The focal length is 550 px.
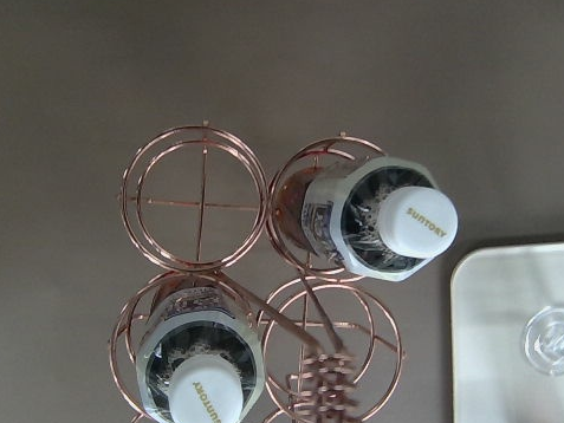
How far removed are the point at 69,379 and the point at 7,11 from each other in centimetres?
35.3

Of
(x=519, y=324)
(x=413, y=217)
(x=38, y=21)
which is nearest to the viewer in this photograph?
(x=413, y=217)

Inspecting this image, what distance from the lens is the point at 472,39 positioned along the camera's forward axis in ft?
1.668

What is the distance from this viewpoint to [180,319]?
24.9 cm

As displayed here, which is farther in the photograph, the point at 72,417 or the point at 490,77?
the point at 72,417

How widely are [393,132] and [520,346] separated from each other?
0.815ft

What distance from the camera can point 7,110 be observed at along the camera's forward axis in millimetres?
508

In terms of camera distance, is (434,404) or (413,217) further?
(434,404)

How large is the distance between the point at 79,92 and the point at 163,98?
0.077m

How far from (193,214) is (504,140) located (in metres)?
0.303

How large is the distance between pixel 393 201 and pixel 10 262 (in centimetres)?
43.2

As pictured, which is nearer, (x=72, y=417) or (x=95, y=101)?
(x=95, y=101)

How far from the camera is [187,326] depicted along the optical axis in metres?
0.246

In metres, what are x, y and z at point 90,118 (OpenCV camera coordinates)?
(-0.178, -0.086, 0.510)

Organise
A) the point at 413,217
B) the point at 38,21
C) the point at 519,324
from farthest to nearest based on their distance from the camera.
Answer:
the point at 519,324, the point at 38,21, the point at 413,217

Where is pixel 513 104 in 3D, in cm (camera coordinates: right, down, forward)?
(21.7, -10.0, 51.7)

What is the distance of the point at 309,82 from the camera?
20.09 inches

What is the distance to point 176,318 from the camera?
0.251 meters

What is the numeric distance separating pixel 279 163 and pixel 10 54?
0.871 ft

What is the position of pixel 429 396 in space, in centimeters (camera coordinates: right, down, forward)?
(14.9, 18.6, 55.3)

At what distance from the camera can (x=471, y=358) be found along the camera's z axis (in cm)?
54.7

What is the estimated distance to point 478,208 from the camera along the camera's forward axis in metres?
0.529

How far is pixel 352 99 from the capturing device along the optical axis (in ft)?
1.684
